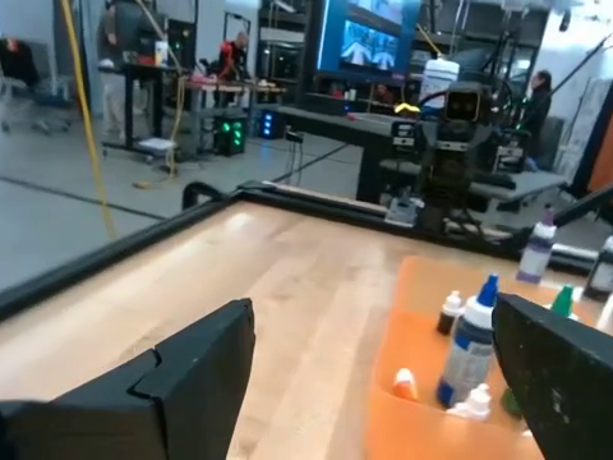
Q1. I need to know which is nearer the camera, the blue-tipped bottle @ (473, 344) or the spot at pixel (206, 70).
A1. The blue-tipped bottle @ (473, 344).

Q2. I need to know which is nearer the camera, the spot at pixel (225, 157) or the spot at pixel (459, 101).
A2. The spot at pixel (459, 101).

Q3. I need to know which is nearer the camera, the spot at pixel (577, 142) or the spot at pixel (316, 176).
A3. The spot at pixel (316, 176).

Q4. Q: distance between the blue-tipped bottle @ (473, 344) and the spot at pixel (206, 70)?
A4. 4.74 metres.

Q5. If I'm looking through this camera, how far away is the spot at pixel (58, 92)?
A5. 4.88 metres.

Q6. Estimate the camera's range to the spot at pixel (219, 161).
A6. 4.41 metres.

